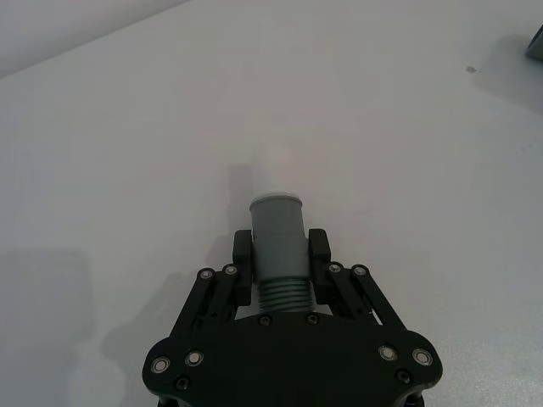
Q: Distance of the dark-grey ribbed spigot hose seen at (280, 295) from the lens, in cm? Answer in JSON.
A: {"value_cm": 15.0}
Q: The point at (452, 381) is it farther from camera than the point at (334, 147)? Answer in JSON.
A: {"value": false}
Q: Relative to the camera, is the point at (218, 315) nearer than the point at (411, 95)? Answer in JSON.
A: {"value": true}
Q: Could you figure out which of the point at (149, 209) and the point at (318, 328) is farther away? Answer in JSON.
A: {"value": "point at (149, 209)"}
Q: From the camera, how far is the point at (494, 251), in cm? Answer in JSON.
A: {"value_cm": 17.4}
